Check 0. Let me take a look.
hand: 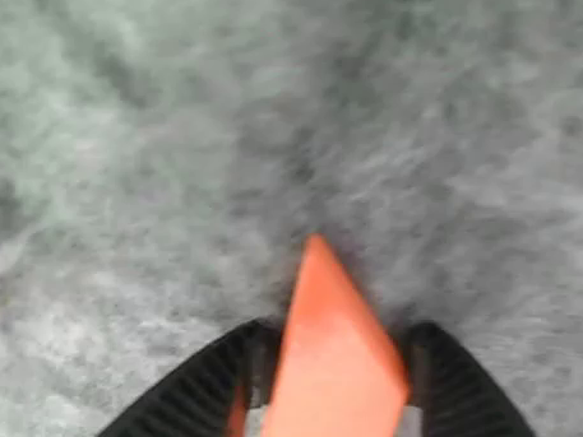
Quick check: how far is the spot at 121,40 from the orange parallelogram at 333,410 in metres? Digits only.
0.077
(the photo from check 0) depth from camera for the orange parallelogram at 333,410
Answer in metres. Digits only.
0.112
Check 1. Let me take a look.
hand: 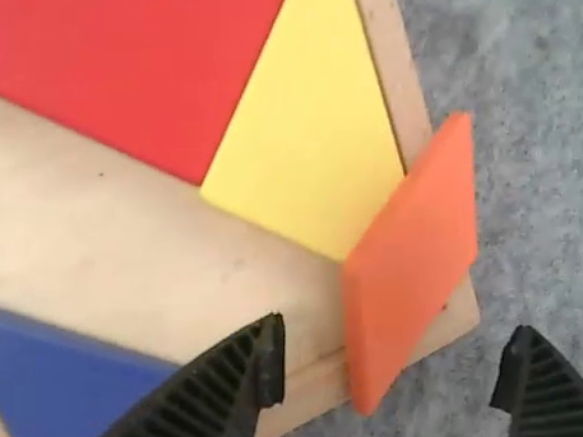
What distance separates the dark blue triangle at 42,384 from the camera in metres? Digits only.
0.125
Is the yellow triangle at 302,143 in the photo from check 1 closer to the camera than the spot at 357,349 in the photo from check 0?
No.
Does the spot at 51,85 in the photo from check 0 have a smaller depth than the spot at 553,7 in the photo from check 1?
Yes.
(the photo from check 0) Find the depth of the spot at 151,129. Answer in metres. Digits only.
0.099
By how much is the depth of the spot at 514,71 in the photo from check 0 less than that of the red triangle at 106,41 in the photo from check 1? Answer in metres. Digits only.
0.034
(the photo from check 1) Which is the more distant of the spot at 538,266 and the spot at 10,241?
spot at 538,266
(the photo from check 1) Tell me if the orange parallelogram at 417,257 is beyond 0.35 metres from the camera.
No.
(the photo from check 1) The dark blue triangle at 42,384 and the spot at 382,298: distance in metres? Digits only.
0.078
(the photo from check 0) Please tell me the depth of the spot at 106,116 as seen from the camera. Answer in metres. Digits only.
0.099
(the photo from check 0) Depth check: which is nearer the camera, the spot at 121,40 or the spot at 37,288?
spot at 121,40
